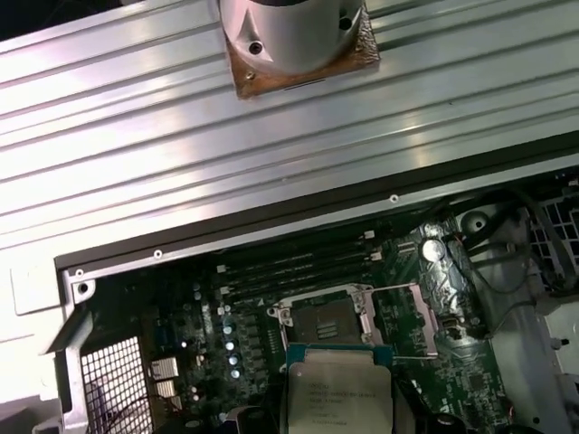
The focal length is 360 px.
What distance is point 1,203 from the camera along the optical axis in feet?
0.901

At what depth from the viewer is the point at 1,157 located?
279mm

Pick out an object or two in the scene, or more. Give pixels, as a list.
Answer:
- cpu cover (398, 289)
